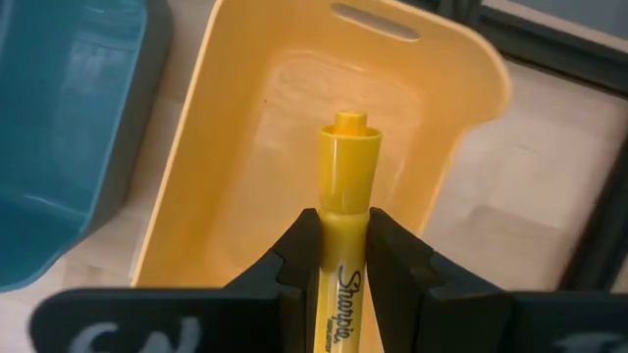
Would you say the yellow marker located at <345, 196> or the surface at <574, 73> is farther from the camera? It would be the surface at <574, 73>.
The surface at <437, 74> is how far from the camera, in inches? About 7.4 in from the camera.
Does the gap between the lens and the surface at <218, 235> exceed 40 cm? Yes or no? No.
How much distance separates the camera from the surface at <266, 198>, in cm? Estimated at 23.3 cm.
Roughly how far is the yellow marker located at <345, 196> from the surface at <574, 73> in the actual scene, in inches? The distance is about 8.5 in.
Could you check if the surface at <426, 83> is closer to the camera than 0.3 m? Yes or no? Yes.
